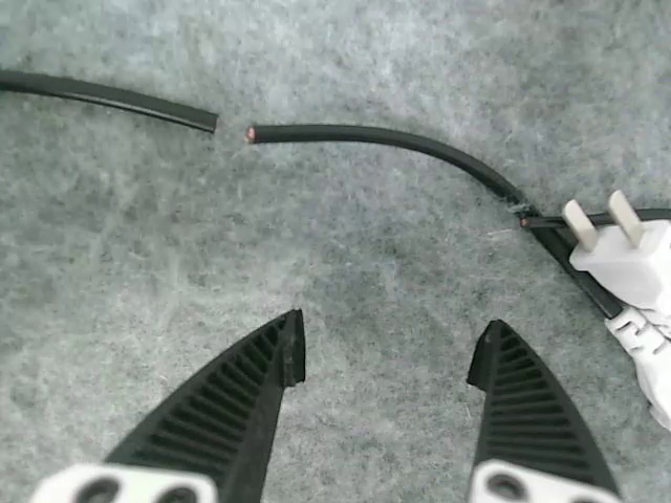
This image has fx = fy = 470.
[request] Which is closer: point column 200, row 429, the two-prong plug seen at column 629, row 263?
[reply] Point column 200, row 429
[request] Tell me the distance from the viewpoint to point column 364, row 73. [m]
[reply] 0.135 m
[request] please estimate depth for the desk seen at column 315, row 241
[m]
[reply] 0.139 m
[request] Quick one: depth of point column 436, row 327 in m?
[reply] 0.144 m
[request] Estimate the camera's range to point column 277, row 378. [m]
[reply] 0.108 m
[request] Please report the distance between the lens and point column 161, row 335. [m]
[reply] 0.139 m
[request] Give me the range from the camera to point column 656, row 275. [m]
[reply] 0.123 m
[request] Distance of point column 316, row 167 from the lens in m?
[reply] 0.137 m
